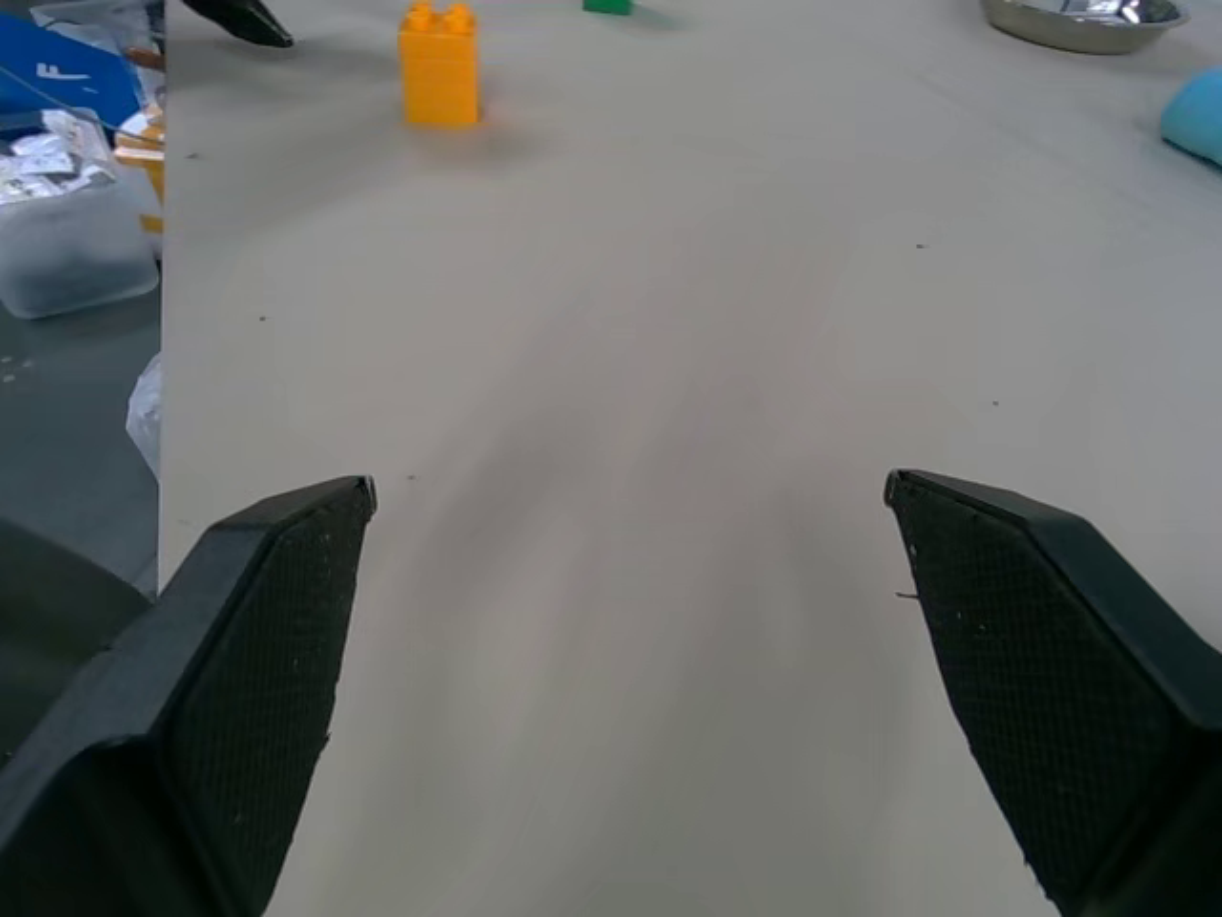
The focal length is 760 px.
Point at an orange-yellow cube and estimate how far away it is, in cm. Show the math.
Position in the image: (440, 62)
Endpoints: (402, 65), (476, 63)
Apparent span = √((476 − 402)² + (65 − 63)²) = 74 px
Actual span ≈ 3.1 cm
Distance = focal length × actual span ÷ apparent span = 760 × 3.1 ÷ 74 = 31.8 cm
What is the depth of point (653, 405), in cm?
20.6
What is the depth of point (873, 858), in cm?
9.8
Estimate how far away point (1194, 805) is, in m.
0.056
